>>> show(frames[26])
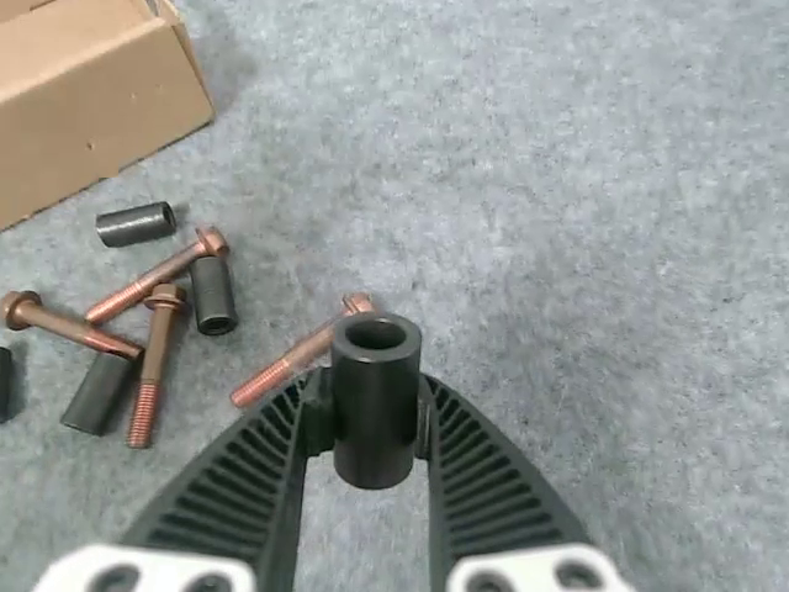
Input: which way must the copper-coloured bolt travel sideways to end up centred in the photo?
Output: right
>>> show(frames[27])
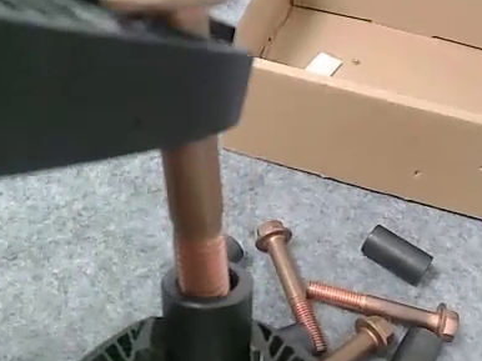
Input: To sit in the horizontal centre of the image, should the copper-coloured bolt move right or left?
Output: left
